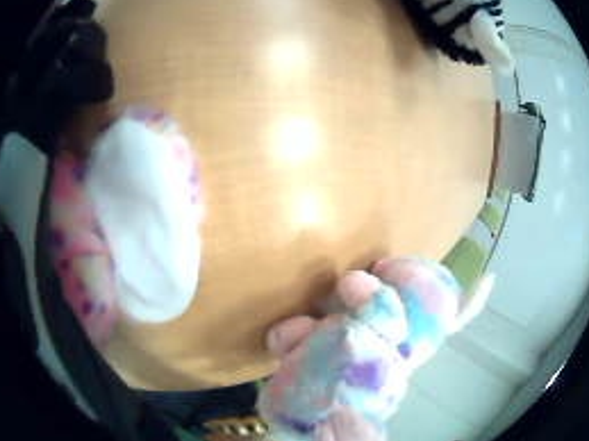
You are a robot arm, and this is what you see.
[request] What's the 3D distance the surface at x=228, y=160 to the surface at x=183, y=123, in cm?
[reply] The distance is about 1.5 cm.
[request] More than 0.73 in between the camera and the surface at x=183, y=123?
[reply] Yes
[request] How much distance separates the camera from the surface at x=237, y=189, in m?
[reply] Looks like 0.046 m.
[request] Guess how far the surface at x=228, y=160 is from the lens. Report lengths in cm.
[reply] 4.2 cm from the camera.
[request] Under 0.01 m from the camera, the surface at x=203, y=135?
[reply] No
